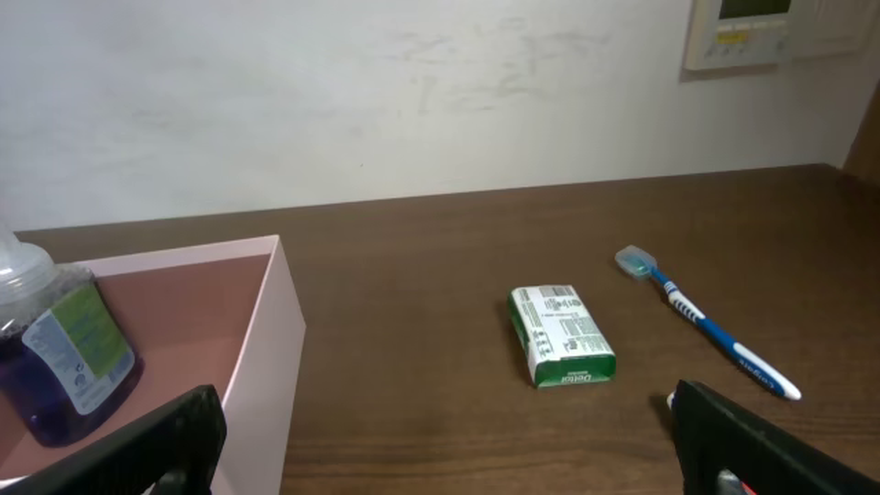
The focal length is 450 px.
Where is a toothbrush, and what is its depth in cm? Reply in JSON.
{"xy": [637, 261], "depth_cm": 42.1}
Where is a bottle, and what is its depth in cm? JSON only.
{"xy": [72, 363], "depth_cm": 29.0}
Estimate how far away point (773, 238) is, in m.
0.465
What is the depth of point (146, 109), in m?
0.559
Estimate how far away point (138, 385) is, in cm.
34.7
